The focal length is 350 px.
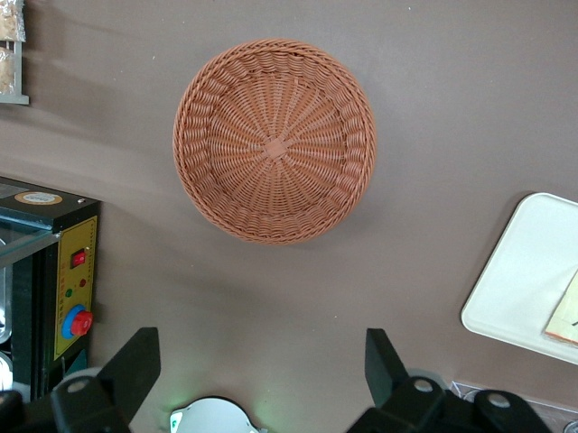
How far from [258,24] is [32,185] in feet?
1.502

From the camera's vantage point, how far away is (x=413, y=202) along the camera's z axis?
0.570 m

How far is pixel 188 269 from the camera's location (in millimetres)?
630

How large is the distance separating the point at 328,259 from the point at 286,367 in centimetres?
24.0

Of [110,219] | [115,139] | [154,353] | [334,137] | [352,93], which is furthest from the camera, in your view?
[110,219]

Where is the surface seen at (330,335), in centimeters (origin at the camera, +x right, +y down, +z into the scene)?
(7.2, 21.2, 65.0)

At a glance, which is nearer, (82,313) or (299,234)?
(299,234)

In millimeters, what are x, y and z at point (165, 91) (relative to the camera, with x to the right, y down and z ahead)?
(-196, -203, 544)

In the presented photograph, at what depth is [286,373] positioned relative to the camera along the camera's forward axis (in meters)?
0.680

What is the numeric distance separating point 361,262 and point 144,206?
0.386 metres

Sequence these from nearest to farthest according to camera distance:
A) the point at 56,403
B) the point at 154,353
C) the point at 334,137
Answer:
the point at 56,403 < the point at 154,353 < the point at 334,137

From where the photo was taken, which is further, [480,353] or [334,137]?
[480,353]

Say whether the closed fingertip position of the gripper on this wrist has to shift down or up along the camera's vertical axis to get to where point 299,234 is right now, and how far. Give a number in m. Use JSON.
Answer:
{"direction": "up", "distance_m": 0.031}

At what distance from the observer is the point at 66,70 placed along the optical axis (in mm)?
545

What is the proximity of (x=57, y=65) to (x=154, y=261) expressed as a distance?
348mm

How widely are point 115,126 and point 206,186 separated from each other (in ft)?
0.596

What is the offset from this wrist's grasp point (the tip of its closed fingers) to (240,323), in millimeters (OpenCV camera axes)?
(-83, 139, 491)

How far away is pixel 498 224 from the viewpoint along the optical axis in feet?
1.876

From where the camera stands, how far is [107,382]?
112mm

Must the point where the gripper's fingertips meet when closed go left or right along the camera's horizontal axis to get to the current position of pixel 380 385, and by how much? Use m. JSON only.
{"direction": "right", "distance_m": 0.044}

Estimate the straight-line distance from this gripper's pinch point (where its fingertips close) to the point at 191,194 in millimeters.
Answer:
401

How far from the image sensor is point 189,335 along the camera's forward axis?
669mm

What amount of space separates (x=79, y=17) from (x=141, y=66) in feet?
0.362

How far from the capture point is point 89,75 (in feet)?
1.787

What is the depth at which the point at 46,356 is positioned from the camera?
0.552m

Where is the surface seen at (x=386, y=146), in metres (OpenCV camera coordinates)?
(0.148, -0.117, 0.547)

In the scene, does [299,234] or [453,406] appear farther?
[299,234]
